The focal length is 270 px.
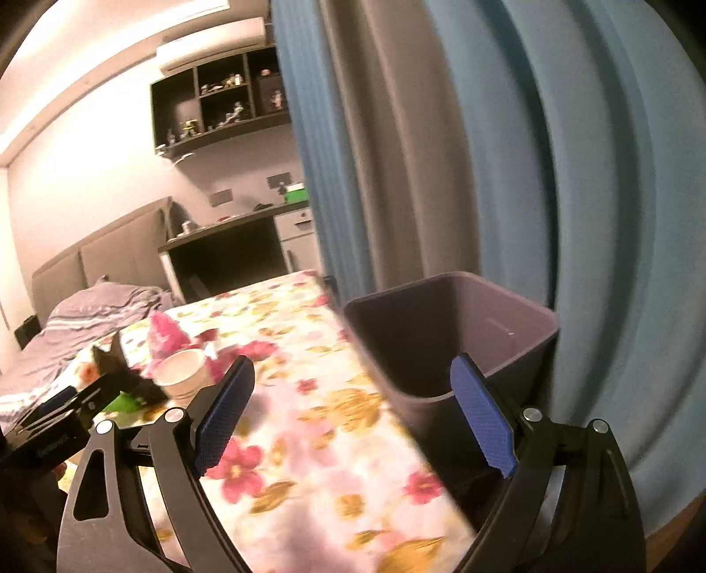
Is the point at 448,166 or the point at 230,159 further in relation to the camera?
the point at 230,159

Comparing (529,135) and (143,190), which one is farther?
(143,190)

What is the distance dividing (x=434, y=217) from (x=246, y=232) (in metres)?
1.393

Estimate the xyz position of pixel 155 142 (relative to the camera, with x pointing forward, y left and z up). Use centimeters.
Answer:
(126.9, 130.4, 97.3)

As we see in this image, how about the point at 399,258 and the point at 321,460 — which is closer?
the point at 321,460

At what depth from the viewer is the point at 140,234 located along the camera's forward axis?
1.452 metres

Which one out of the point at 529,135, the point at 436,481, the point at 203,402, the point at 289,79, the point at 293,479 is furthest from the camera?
the point at 289,79

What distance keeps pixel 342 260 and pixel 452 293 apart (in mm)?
645

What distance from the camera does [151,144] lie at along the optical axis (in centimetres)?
144.9

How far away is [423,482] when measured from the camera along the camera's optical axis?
17.2 centimetres

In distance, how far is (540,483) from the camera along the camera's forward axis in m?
0.040

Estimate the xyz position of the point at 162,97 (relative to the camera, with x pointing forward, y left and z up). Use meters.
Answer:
(1.266, 1.389, 1.410)

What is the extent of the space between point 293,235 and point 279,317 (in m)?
1.051

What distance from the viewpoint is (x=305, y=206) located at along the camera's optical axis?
4.765ft

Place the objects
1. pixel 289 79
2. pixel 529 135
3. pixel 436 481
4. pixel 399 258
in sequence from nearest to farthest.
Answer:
pixel 436 481 → pixel 529 135 → pixel 399 258 → pixel 289 79

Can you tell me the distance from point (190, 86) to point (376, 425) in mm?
2292

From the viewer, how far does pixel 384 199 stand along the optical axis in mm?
516

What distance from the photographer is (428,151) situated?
0.388 metres

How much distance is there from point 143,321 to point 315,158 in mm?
874

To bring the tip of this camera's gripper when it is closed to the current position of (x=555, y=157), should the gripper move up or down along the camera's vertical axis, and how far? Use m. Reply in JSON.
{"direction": "up", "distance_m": 0.167}

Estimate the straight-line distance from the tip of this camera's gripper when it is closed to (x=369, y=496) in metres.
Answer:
0.135

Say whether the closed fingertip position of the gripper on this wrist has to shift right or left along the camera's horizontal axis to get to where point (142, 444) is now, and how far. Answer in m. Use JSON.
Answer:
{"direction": "left", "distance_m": 0.065}

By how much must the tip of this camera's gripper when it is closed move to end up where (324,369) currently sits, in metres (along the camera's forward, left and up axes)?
(0.212, 0.035, -0.068)

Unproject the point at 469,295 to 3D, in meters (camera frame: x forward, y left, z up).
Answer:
(0.430, -0.199, -0.013)

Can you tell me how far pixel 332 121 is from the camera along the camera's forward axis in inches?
22.11

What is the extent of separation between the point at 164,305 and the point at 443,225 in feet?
4.901

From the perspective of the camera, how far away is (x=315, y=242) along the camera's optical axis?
1522 millimetres
